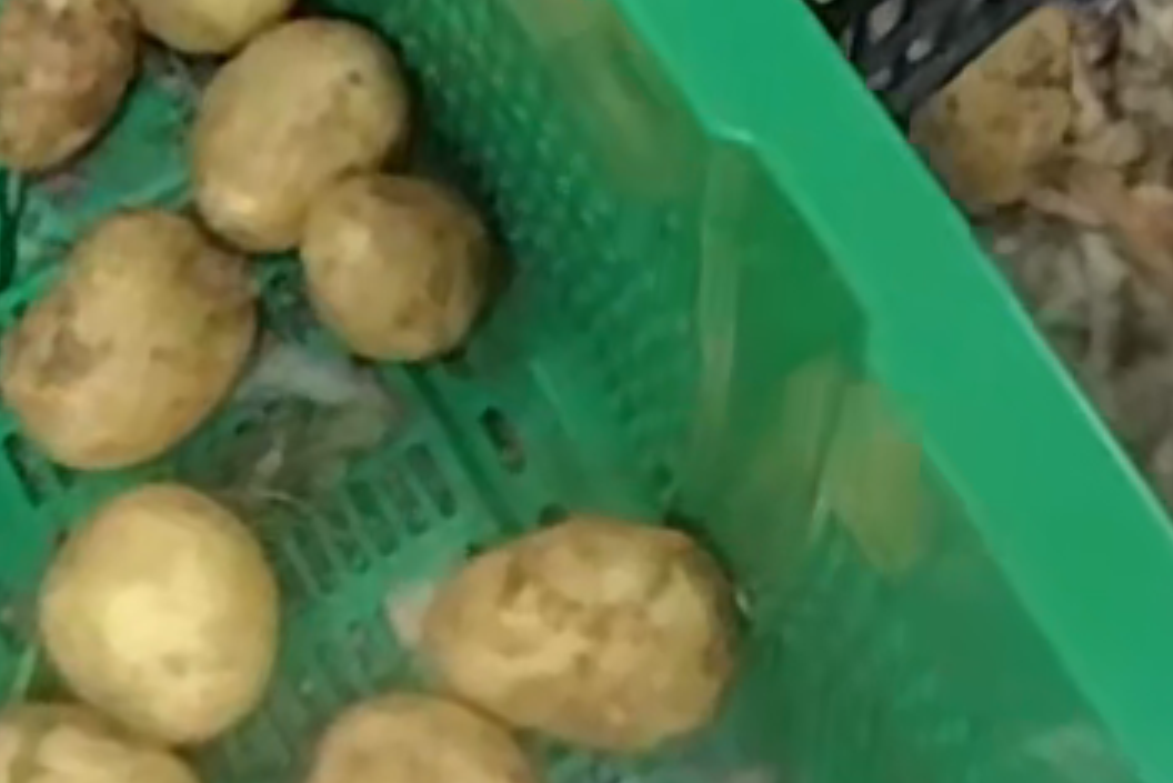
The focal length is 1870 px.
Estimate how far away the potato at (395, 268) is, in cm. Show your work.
Endpoints: (299, 267), (493, 267)
True span ≈ 6.1 cm
Span in the image = 493 - 299 = 194 px
Depth = focal length * true span / span in the image = 1870 * 6.1 / 194 = 58.8 cm
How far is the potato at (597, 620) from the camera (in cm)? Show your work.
Endpoints: (418, 634), (737, 634)
True span ≈ 9.6 cm
Span in the image = 737 - 418 = 319 px
Depth = focal length * true span / span in the image = 1870 * 9.6 / 319 = 56.3 cm
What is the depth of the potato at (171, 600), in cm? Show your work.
Endpoints: (163, 482), (165, 746)
True span ≈ 7.9 cm
Span in the image = sqrt((165 - 163)^2 + (746 - 482)^2) = 264 px
Depth = focal length * true span / span in the image = 1870 * 7.9 / 264 = 56.0 cm
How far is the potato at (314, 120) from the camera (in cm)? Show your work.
Endpoints: (199, 215), (390, 47)
True span ≈ 8.3 cm
Span in the image = sqrt((390 - 199)^2 + (215 - 47)^2) = 254 px
Depth = focal length * true span / span in the image = 1870 * 8.3 / 254 = 61.1 cm
